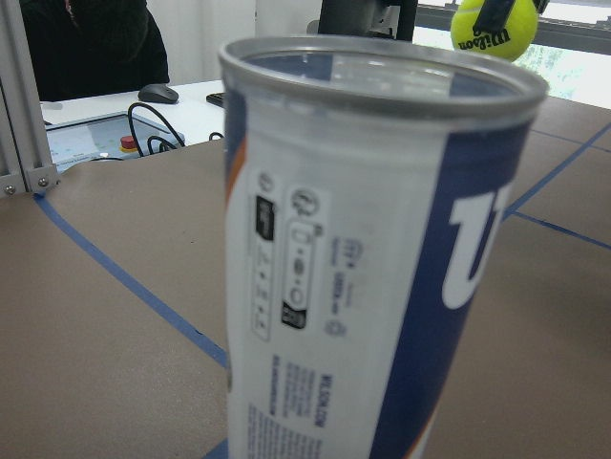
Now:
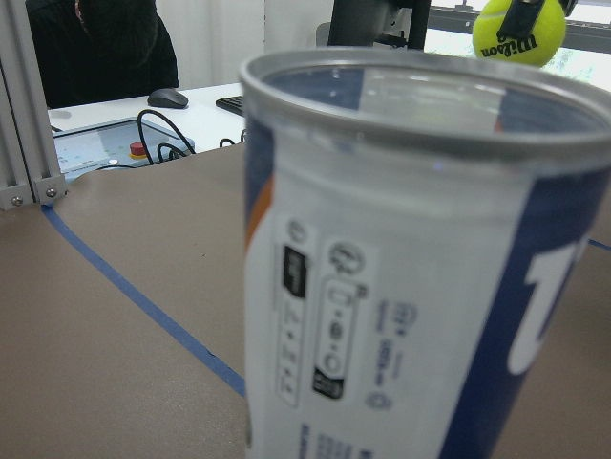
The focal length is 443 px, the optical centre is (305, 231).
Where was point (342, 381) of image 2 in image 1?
[305, 311]
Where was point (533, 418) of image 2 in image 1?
[501, 390]
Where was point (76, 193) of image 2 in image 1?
[68, 183]
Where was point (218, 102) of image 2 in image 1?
[208, 98]
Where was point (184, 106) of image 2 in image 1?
[175, 101]
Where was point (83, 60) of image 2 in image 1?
[73, 55]
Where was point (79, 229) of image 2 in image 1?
[71, 217]
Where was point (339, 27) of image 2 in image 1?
[326, 24]
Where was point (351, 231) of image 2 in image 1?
[308, 179]
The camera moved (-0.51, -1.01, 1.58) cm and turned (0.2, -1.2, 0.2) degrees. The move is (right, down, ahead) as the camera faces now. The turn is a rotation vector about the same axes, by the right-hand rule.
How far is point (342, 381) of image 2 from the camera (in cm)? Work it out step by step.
Match in image 1: (305, 311)
Lens distortion: small
Corrected for the turn = (305, 311) rotated by (-0.2, 1.2, -0.2) degrees = (315, 313)
Shift in y = 313 − 381 = -68 px
Pixels from centre = 313 − 231 = 82 px
Depth = (focal length × move down − pixels from centre × move ahead) / shift = (443 × (-1.01) − 82 × 1.58) / (-68) = (-447.43 − 129.56) / (-68) = -576.99 / (-68) = 8.5 cm
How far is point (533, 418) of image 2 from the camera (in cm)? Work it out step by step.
Match in image 1: (501, 390)
Lens distortion: small
Corrected for the turn = (501, 390) rotated by (-0.2, 1.2, -0.2) degrees = (513, 393)
Shift in y = 393 − 418 = -25 px
Pixels from centre = 393 − 231 = 162 px
Depth = (focal length × move down − pixels from centre × move ahead) / shift = (443 × (-1.01) − 162 × 1.58) / (-25) = (-447.43 − 255.96) / (-25) = -703.39 / (-25) = 28.1 cm
